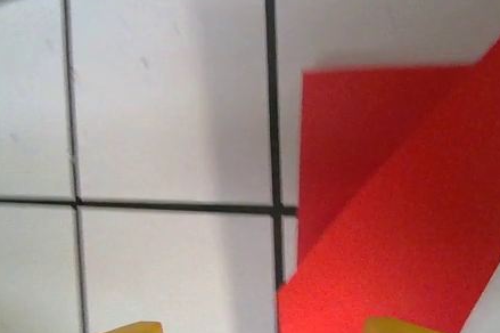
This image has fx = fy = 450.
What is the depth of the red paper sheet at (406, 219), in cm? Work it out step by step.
True size ≈ 6.3 cm
Edge pixels: (302, 160), (493, 268)
Apparent size = √((493 − 302)² + (268 − 160)²) = 219 px
Depth = focal length × true size / apparent size = 450 × 6.3 / 219 = 12.9 cm
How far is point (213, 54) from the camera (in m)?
0.161
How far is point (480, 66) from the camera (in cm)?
12.0
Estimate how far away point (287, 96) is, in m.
0.149
